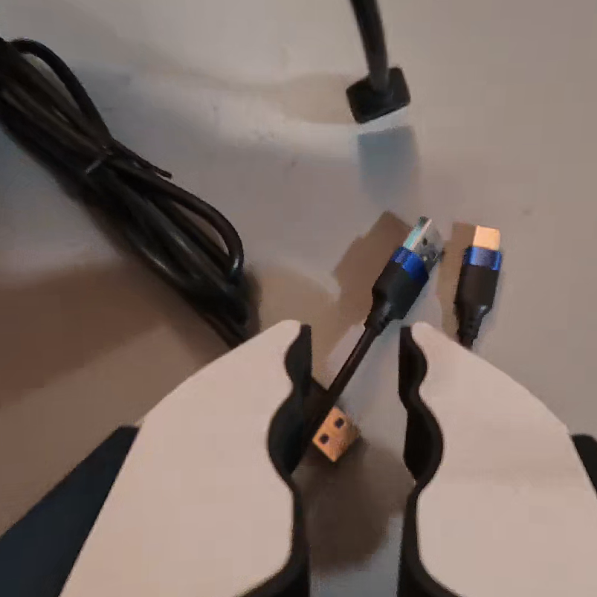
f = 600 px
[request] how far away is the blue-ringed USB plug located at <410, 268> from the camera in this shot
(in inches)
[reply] The depth is 6.6 inches.
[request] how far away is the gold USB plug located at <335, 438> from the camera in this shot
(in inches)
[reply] The depth is 6.2 inches.
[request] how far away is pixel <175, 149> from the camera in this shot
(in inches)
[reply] The depth is 8.4 inches.
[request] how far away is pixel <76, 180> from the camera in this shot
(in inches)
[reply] The depth is 8.2 inches.
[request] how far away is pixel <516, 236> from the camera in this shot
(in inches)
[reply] The depth is 7.0 inches.
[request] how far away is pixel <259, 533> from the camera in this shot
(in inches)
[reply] The depth is 3.0 inches.
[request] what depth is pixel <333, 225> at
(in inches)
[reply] Roughly 7.5 inches from the viewpoint.
